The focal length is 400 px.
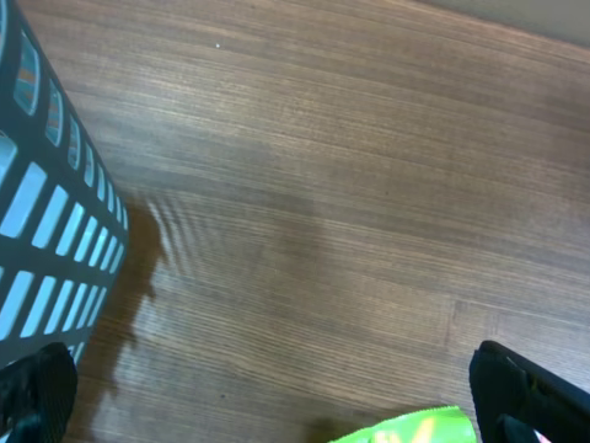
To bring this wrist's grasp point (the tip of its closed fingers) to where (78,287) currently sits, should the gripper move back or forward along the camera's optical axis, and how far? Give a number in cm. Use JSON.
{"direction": "forward", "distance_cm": 12.9}

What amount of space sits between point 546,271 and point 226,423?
289 mm

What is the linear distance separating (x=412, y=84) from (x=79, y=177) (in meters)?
0.311

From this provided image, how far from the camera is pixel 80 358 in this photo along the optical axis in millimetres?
288

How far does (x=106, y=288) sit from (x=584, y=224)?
0.404m

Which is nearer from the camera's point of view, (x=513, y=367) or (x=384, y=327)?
(x=513, y=367)

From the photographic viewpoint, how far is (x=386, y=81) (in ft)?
1.243

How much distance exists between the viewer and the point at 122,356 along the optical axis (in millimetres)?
295

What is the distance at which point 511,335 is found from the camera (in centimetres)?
32.9

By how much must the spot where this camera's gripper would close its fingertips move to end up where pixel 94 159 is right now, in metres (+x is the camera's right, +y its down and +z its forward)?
(-0.097, -0.066, 0.103)

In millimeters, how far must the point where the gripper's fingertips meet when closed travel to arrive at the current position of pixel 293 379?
225

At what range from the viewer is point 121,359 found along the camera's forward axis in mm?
294

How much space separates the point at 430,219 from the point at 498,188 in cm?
7.1

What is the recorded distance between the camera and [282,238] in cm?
33.0

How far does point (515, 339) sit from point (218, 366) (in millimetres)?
238

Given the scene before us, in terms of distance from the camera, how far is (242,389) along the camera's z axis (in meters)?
0.297

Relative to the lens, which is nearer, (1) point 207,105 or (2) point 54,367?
(2) point 54,367

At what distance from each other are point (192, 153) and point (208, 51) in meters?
0.104

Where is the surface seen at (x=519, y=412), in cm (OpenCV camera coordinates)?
(4.4, 3.7, 7.9)

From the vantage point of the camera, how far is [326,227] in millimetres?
336

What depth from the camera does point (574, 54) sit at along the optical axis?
40.8cm

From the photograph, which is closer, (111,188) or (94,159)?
(94,159)

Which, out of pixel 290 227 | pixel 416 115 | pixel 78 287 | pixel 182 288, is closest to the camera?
pixel 78 287

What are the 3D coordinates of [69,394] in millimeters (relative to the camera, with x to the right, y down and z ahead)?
(-53, 41, 91)

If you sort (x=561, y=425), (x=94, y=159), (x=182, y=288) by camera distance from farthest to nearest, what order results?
(x=182, y=288), (x=94, y=159), (x=561, y=425)

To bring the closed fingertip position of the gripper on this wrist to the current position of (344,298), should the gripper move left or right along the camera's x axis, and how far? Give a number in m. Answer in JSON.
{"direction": "right", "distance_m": 0.045}

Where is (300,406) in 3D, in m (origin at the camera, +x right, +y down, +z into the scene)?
(0.004, 0.139, 0.298)
